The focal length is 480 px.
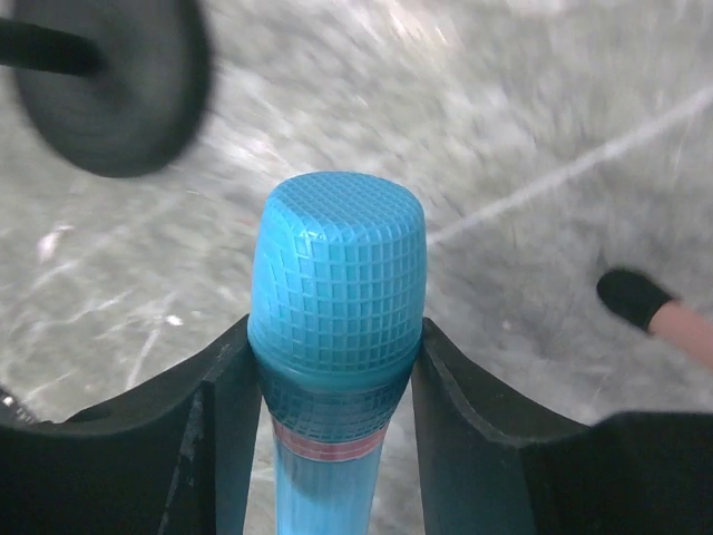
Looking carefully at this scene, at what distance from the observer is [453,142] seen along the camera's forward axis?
19.8cm

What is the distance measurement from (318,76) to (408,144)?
0.049m

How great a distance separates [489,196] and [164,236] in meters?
0.163

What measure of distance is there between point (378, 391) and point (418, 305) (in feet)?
0.071

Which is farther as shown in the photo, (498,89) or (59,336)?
(59,336)

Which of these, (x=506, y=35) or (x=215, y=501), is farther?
(x=506, y=35)

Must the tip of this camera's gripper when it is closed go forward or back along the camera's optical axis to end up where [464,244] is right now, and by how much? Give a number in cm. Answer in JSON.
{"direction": "forward", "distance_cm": 5.8}

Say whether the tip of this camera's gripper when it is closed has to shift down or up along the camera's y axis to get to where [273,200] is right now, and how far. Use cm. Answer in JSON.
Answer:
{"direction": "up", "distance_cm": 3.2}

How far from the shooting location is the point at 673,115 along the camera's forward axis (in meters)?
0.174

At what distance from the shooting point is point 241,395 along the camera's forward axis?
106 mm

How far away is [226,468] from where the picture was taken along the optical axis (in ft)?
0.315

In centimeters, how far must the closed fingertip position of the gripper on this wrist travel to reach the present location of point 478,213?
8.8

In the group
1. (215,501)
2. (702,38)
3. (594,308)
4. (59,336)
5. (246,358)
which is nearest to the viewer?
(215,501)

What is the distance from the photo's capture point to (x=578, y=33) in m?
0.176

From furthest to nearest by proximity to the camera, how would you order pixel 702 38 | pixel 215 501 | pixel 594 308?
pixel 594 308 > pixel 702 38 > pixel 215 501

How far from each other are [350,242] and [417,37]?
0.439 ft

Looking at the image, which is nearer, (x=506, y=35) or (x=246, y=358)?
(x=246, y=358)

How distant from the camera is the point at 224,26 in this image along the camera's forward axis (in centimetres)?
21.3

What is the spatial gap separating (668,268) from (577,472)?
17.9 cm

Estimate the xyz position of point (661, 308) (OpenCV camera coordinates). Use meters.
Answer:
(0.106, 0.014, 0.167)

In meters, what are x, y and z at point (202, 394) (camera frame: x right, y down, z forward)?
(-0.027, 0.022, 0.085)

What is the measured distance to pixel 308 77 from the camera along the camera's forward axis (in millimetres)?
208

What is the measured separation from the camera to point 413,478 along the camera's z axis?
244 millimetres

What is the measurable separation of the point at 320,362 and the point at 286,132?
0.141 meters

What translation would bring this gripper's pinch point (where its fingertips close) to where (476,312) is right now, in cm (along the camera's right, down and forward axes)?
(5.8, 0.2, 6.4)

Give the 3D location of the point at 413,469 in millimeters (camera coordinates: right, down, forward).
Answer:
(29, 102, 243)

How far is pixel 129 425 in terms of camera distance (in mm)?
63
